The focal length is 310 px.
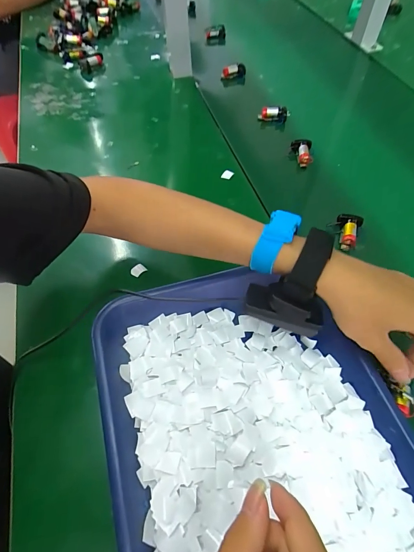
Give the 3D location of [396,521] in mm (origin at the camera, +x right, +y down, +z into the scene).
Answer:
(152, 197, 251)

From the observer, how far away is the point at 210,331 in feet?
1.125

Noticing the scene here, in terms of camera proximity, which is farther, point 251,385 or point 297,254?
point 251,385

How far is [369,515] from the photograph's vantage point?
0.251 meters

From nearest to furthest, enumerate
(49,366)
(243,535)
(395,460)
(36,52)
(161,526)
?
(243,535) < (161,526) < (395,460) < (49,366) < (36,52)

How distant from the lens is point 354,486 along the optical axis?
259 mm

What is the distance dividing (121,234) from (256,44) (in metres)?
0.777

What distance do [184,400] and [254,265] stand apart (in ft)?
0.468

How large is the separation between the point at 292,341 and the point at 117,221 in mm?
220

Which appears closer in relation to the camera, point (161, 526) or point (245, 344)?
point (161, 526)

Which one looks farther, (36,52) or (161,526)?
(36,52)

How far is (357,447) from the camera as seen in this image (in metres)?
0.273

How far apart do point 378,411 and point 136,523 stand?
0.223 metres

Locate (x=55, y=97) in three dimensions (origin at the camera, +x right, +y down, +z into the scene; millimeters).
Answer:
(-291, -343, 601)

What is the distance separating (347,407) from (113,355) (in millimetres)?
230

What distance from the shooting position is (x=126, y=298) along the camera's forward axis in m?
0.331

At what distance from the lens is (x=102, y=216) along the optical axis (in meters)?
0.302

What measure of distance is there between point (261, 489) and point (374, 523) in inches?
6.07

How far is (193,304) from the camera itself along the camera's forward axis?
0.352 metres

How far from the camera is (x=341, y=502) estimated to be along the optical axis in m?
0.250

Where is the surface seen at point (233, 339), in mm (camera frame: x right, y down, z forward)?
(28, 68, 339)

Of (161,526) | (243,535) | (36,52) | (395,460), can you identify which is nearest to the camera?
(243,535)

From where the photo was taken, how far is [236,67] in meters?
0.661
